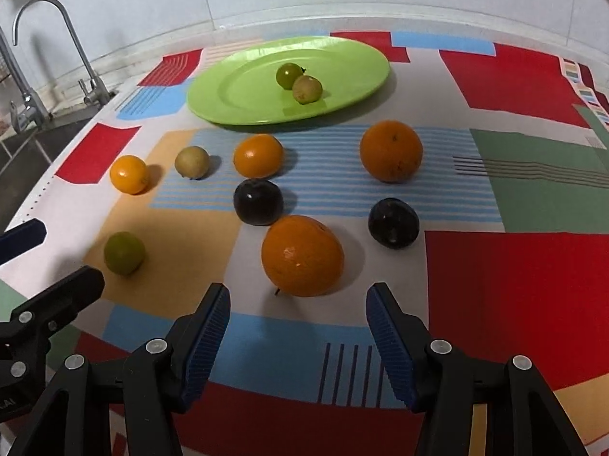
check: width of the large orange < 0.7 inches?
1) Yes
2) No
Answer:
2
From the camera's point of view, is the large orange or the green plate farther away?
1) the green plate
2) the large orange
Answer:
1
Roughly how far is the large orange at (302,255) from the green lime at (124,253) in the actual scene?
1) 7.1 inches
2) 2.9 inches
3) 1.9 inches
4) 4.5 inches
Answer:
4
Camera-to-green lime range?
1) 27.4 inches
2) 13.2 inches
3) 6.3 inches
Answer:
3
